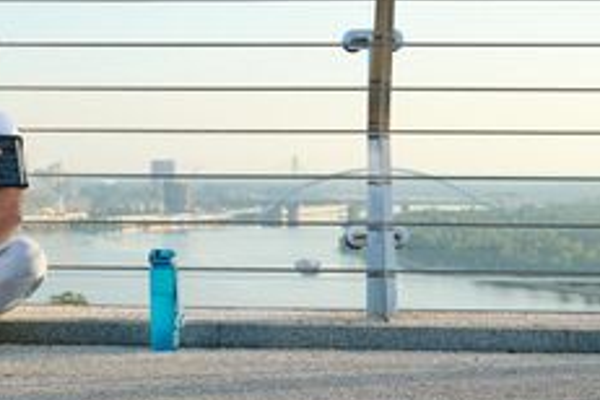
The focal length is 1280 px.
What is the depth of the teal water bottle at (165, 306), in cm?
314.6
